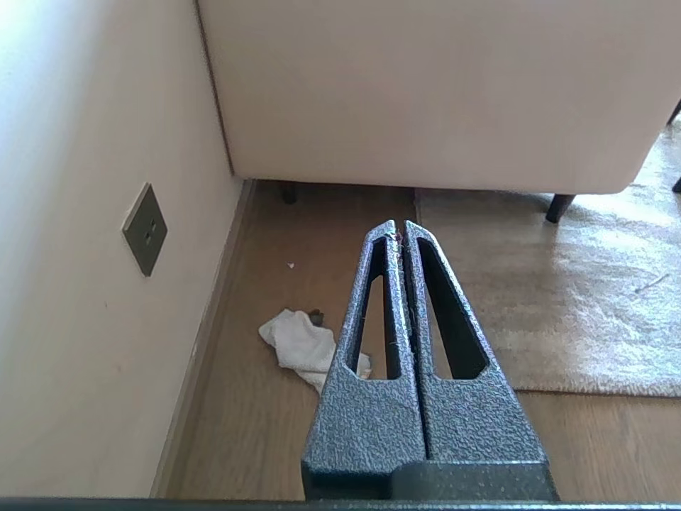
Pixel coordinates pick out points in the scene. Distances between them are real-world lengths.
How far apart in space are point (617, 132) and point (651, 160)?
0.572m

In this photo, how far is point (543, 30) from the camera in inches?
28.67

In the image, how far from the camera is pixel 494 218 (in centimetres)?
111.6

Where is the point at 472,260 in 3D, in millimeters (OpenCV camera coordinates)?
(292, 11, 1026)

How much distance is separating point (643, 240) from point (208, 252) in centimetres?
99.0

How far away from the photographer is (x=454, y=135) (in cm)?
87.9

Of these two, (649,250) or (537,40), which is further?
(649,250)

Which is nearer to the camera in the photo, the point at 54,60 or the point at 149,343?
the point at 54,60

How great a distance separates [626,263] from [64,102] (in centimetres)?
109.2

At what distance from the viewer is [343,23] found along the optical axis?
2.414ft

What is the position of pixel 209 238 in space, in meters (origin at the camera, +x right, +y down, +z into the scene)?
(-0.236, -0.029, 0.845)

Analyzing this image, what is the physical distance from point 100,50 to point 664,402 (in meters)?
1.013

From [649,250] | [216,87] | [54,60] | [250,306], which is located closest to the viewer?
[54,60]

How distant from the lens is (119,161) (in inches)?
20.27

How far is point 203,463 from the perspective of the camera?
29.20 inches

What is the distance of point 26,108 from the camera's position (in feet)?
1.210

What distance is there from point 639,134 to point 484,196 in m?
0.379

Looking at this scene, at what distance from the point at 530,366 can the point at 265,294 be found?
21.21 inches

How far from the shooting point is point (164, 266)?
648 millimetres

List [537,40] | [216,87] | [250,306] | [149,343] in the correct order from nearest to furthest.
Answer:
[149,343] → [537,40] → [216,87] → [250,306]

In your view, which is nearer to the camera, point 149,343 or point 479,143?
point 149,343

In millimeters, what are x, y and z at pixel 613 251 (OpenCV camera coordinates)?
(634, -9, 1051)

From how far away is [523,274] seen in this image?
39.39 inches
